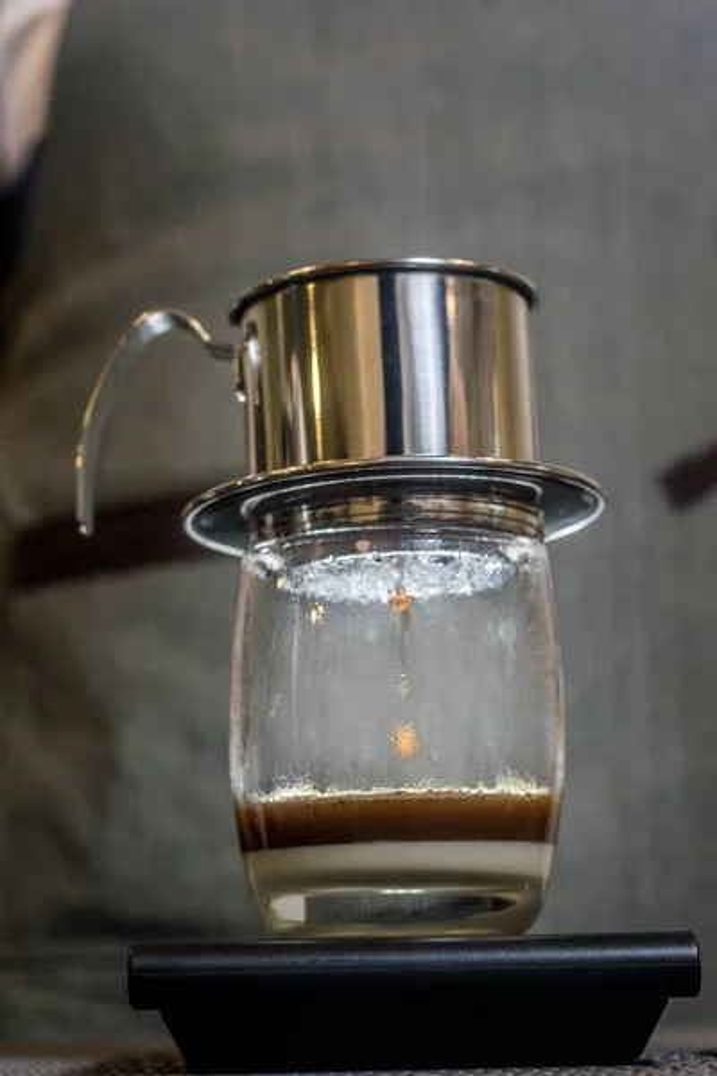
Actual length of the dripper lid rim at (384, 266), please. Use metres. It's 0.067 m long.
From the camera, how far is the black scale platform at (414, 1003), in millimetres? It's roughly 377 mm from the lens.
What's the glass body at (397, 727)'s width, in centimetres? Close to 7.1 cm.
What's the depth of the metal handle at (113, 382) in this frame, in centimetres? About 48.0 cm.
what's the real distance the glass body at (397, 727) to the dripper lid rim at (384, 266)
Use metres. My estimate is 0.100 m.
